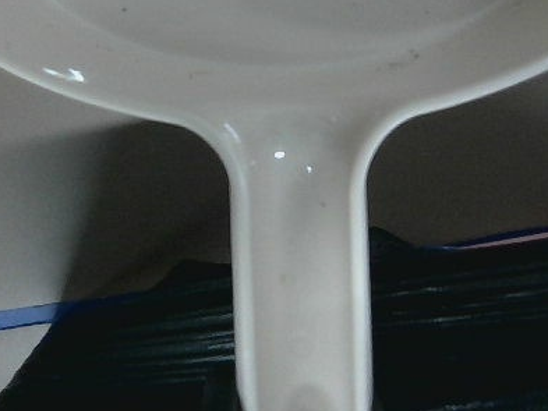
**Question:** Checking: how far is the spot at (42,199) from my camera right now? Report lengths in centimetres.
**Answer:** roughly 27.0 centimetres

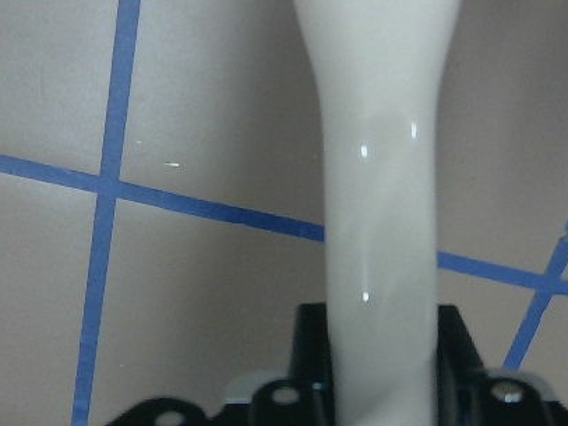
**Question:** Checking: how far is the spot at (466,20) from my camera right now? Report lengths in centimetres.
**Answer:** roughly 29.0 centimetres

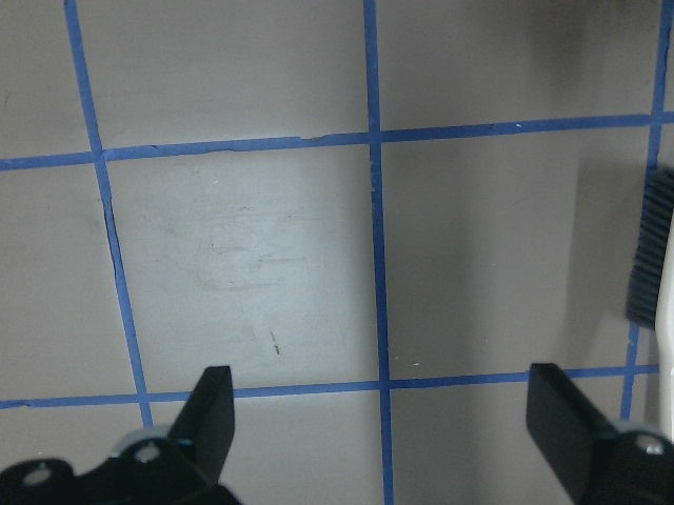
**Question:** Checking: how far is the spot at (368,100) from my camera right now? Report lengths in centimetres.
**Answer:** roughly 41.4 centimetres

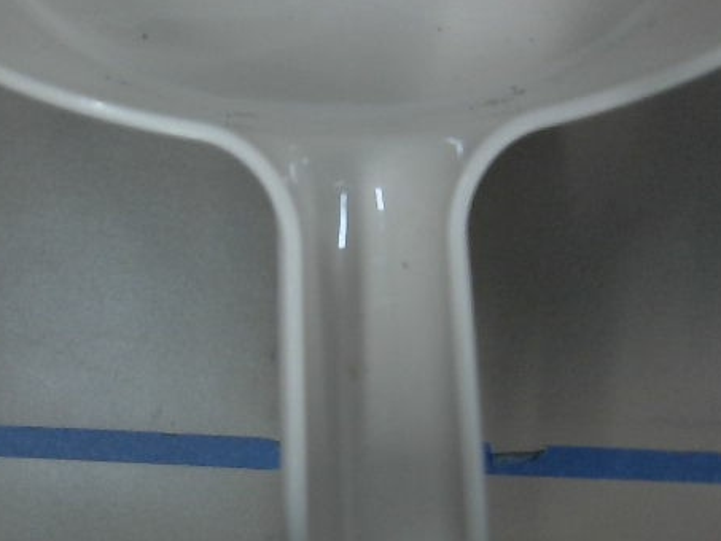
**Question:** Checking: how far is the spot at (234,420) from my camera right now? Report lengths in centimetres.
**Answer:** roughly 21.3 centimetres

